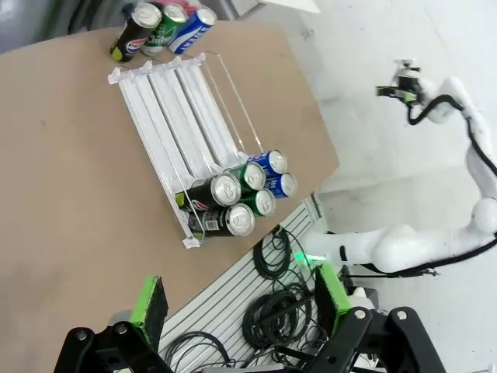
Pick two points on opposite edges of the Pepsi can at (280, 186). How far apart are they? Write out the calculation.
Real size ≈ 4.5 cm
Edge pixels: (278, 175), (283, 197)
Size in pixels = √((283 - 278)² + (197 - 175)²) = 23 px
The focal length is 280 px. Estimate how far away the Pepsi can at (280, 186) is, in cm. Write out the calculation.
Distance = focal length · real size / size in pixels = 280 · 4.5 / 23 = 54.8 cm
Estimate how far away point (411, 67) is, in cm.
68.1
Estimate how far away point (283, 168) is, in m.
0.56
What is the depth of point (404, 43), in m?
1.41
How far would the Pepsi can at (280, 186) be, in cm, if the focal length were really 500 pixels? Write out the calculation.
Distance = focal length · real size / size in pixels = 500 · 4.5 / 23 = 97.8 cm
